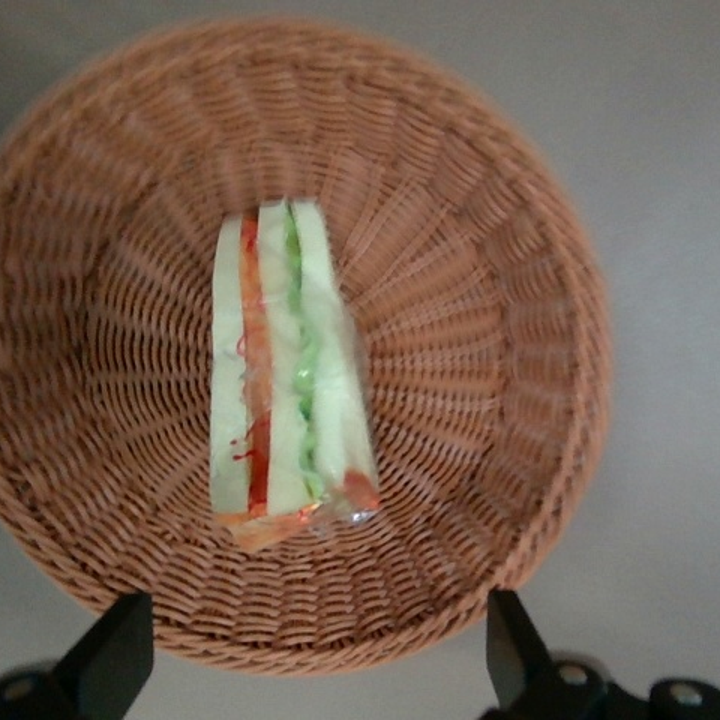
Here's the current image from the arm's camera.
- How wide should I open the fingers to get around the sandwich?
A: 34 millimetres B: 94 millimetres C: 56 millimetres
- C
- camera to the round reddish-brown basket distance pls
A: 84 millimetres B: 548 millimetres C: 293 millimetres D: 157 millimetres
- C
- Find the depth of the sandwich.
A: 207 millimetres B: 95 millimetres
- A
